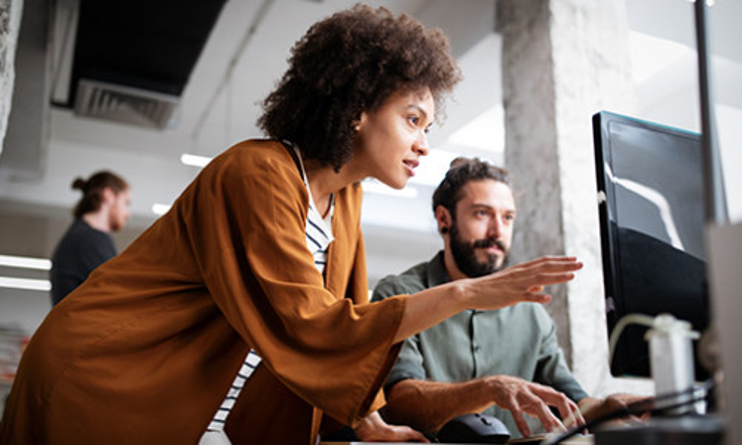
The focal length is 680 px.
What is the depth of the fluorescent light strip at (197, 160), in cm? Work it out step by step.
Opposite edges: (180, 157), (209, 162)
Real size ≈ 28.5 cm
Apparent size = √((209 − 180)² + (162 − 157)²) = 29 px
Depth = focal length × real size / apparent size = 680 × 28.5 / 29 = 668.3 cm
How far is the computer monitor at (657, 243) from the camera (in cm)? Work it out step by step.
Opposite edges: (629, 115), (646, 377)
Real size ≈ 38.1 cm
Apparent size = √((646 − 629)² + (377 − 115)²) = 263 px
Depth = focal length × real size / apparent size = 680 × 38.1 / 263 = 98.5 cm
